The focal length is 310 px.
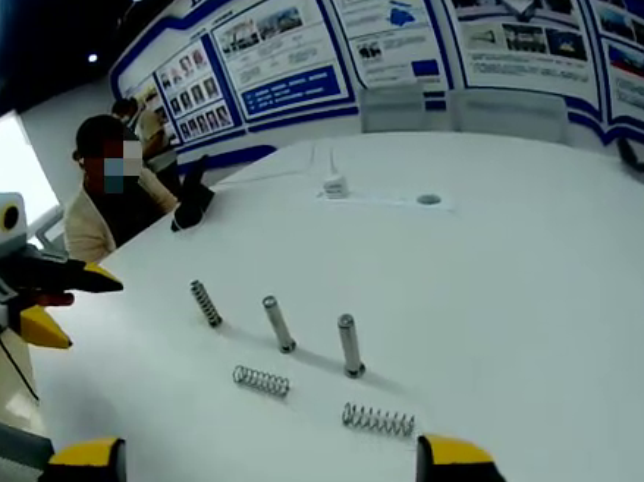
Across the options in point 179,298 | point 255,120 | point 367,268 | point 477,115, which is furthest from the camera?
point 255,120

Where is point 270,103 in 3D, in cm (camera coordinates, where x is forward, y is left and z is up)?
(256.8, 41.0, 125.9)

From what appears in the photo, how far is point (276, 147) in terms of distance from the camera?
282.7 centimetres

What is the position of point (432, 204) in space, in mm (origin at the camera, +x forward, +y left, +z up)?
(471, -176, 63)

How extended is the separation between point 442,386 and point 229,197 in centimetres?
69.1

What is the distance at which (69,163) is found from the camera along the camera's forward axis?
320.5 cm

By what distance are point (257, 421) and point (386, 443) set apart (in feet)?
0.33

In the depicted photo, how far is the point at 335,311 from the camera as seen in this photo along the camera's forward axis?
0.993 ft

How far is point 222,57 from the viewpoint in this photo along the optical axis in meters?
2.48

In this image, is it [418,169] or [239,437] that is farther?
[418,169]

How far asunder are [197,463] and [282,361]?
11.8 cm

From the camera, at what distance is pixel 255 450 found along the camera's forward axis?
0.593ft

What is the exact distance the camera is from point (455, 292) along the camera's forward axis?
0.948 feet

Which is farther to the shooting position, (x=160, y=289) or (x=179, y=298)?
(x=160, y=289)

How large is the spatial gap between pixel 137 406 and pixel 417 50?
2.25 metres

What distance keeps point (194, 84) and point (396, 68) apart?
2.14 meters

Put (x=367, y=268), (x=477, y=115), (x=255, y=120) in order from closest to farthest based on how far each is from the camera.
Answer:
(x=367, y=268) < (x=477, y=115) < (x=255, y=120)

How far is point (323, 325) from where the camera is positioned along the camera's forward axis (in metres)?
0.29

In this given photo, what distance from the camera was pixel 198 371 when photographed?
26.2cm

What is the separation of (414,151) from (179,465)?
801mm

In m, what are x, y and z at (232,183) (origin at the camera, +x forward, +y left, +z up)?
(0.883, 0.259, 0.176)

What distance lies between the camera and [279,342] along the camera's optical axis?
26.3cm

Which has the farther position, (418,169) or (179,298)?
(418,169)
